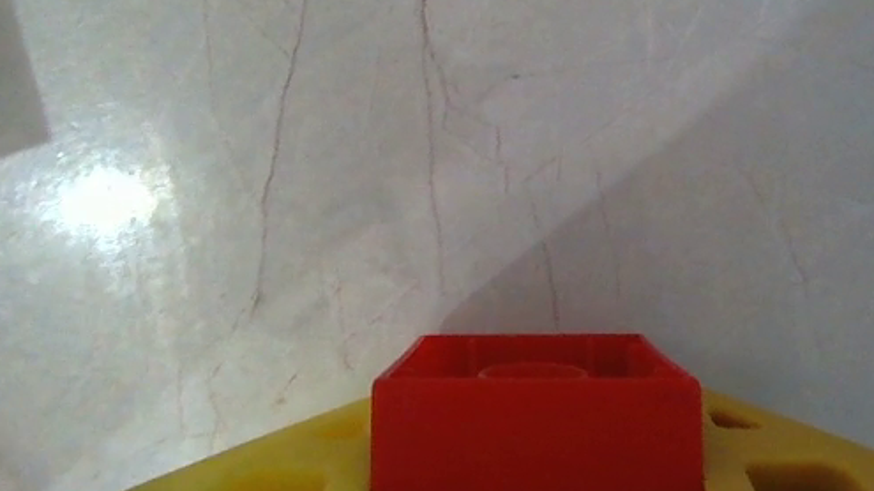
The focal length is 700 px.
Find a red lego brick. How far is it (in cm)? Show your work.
Position in the image: (537, 460)
Edges: (371, 463), (701, 463)
Size in pixels = 701 - 371 = 330 px
True size ≈ 3.0 cm
Distance = focal length · true size / size in pixels = 700 · 3.0 / 330 = 6.4 cm
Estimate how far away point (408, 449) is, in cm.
6.4
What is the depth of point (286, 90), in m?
0.10
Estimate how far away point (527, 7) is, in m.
0.10
